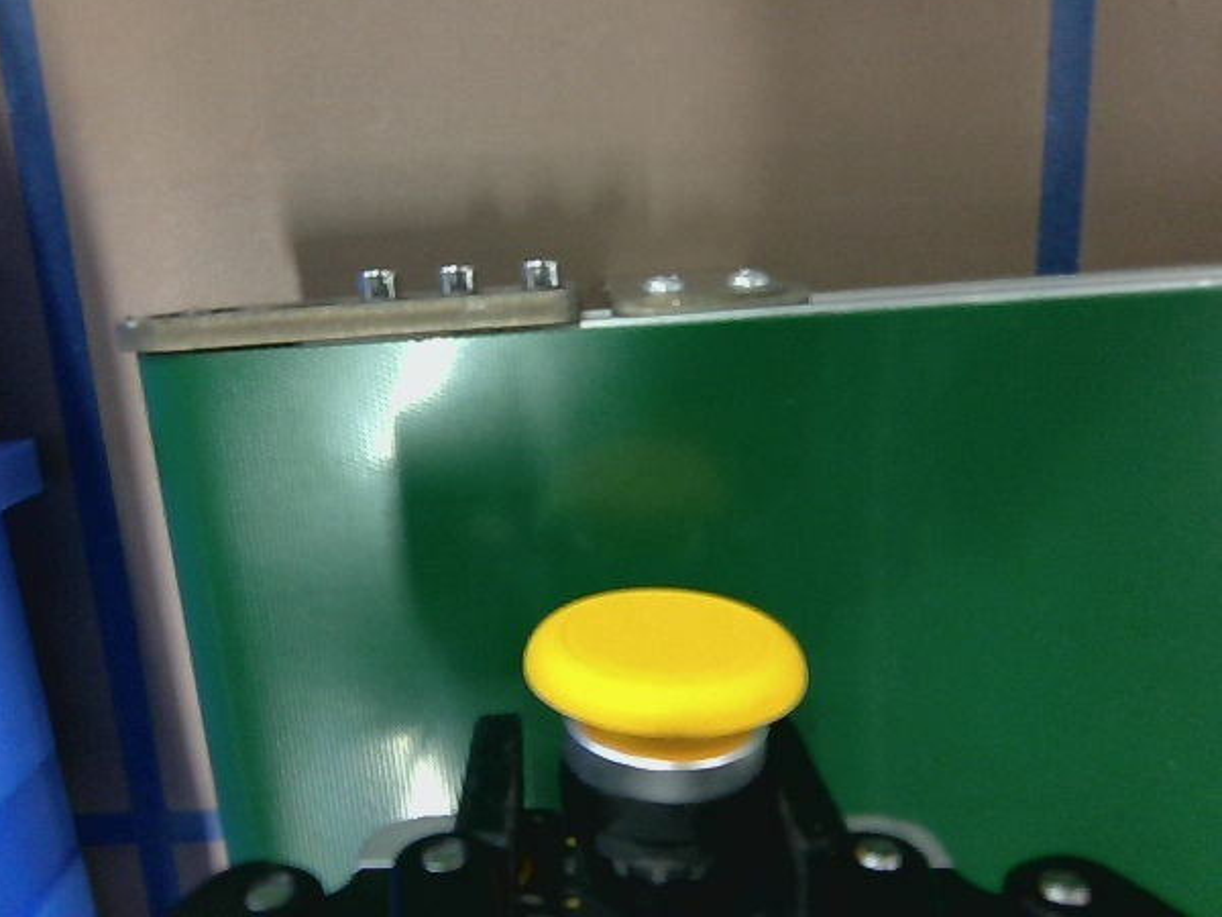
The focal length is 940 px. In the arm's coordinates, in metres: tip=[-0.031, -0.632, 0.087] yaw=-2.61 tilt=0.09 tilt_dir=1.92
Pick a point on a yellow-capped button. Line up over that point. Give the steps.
Yellow-capped button: at (667, 673)
Spot straight below the gripper: (631, 588)
Error right in the picture: about 0.002 m
Error up in the picture: about 0.027 m, ignoring height (the point only appears below the landing spot because of the viewpoint)
Picture right, in the arm's axes = (cos(yaw), sin(yaw)) = (cos(-2.61), sin(-2.61)) = (-0.862, -0.507)
Picture up, in the arm's axes = (-sin(yaw), cos(yaw)) = (0.507, -0.862)
Move = error right * picture right + error up * picture up = 0.002 * (-0.862, -0.507) + 0.027 * (0.507, -0.862) = (0.012, -0.024) m
Target = tip + move = (-0.031, -0.632) + (0.012, -0.024) = (-0.019, -0.656) m
Length of the move = sqrt(0.012^2 + (-0.024)^2) = 0.027 m
Lined up before the move (within 0.02 m)? 0.027 >= 0.02, so no
